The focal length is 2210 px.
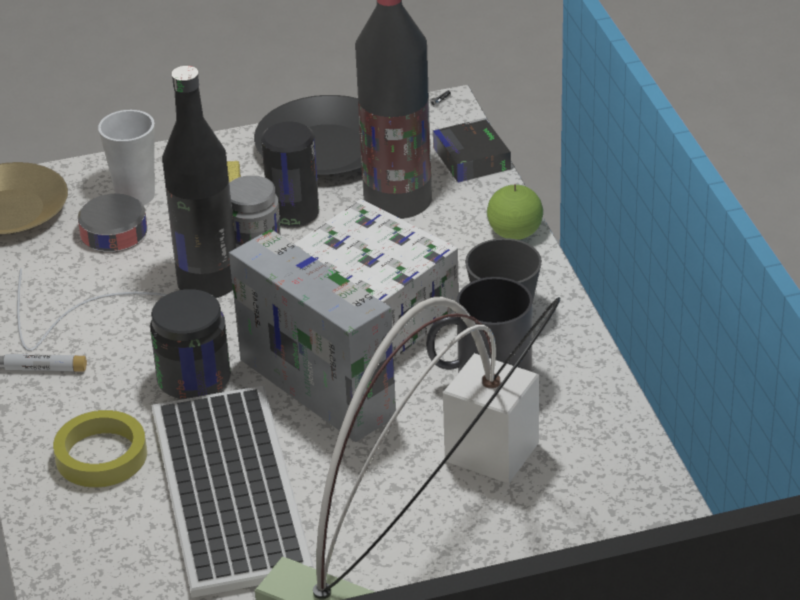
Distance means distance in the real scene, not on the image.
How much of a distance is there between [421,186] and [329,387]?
0.416m

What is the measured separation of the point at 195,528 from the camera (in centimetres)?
234.5

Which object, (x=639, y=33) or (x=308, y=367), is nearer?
(x=308, y=367)

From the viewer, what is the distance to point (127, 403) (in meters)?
2.532

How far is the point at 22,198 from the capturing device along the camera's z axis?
284.9cm

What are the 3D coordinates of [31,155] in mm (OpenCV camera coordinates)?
(-726, -285, 4345)

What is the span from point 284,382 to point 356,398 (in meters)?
0.355

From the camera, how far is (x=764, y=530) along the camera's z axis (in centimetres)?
176.8

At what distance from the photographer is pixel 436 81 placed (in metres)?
4.504

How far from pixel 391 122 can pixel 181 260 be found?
12.12 inches

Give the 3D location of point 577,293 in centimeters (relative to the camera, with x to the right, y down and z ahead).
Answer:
(21.4, -0.8, 266.3)

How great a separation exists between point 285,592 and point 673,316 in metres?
0.854

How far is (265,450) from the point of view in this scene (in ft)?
7.994

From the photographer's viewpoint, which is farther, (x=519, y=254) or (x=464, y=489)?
(x=519, y=254)

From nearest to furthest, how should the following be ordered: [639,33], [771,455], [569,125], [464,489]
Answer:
[464,489] → [771,455] → [569,125] → [639,33]

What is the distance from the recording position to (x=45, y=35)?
469.6 cm

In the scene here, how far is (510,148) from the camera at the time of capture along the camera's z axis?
4308 mm
